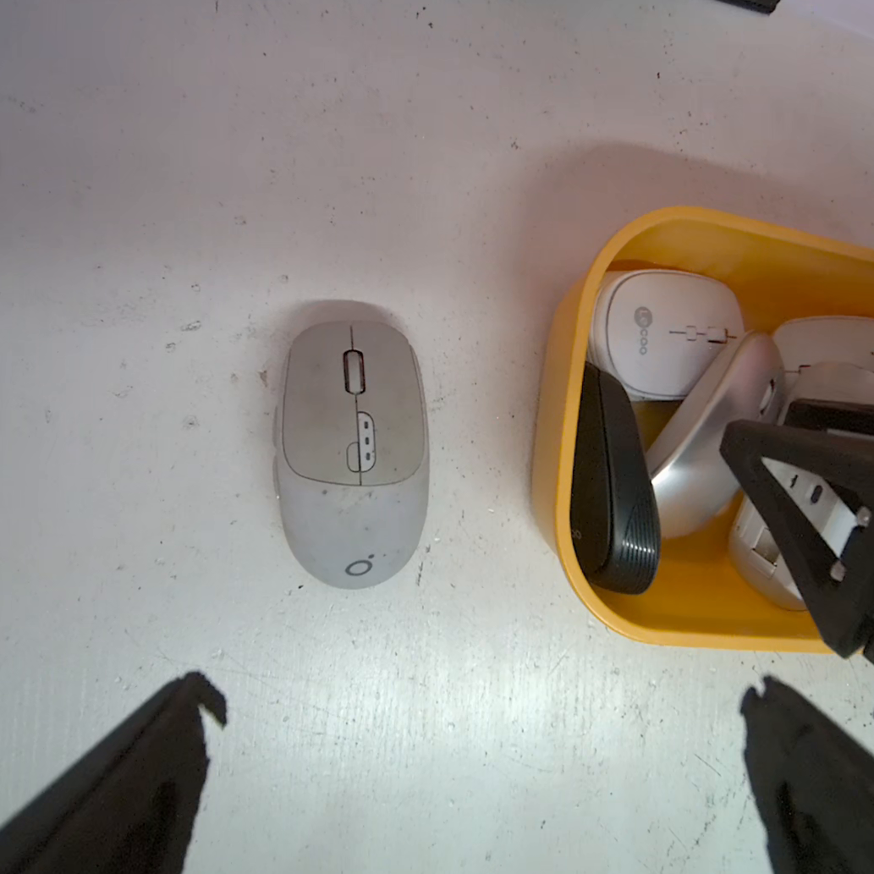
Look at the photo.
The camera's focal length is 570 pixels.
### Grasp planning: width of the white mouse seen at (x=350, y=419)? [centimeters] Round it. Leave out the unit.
6

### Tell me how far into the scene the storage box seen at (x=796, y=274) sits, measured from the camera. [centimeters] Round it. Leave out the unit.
26

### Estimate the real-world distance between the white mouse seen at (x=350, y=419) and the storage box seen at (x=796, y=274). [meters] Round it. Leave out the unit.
0.21

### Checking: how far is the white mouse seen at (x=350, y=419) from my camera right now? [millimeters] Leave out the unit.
228

